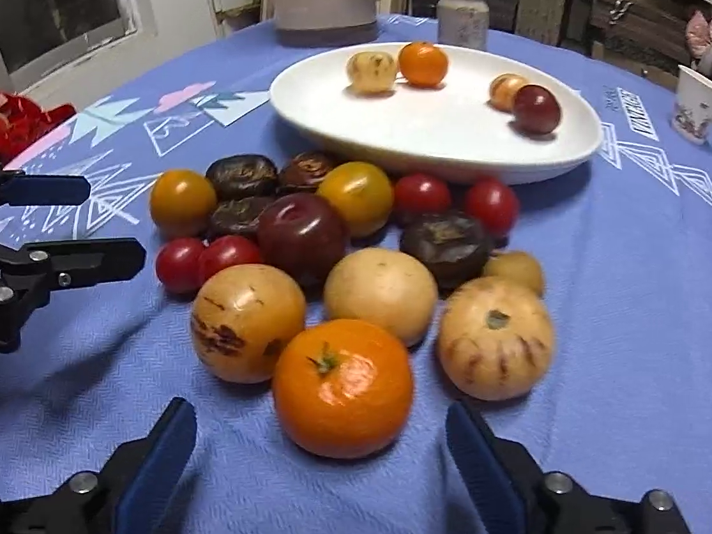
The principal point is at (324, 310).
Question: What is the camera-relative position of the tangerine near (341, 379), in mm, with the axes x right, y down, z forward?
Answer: (6, 22, 109)

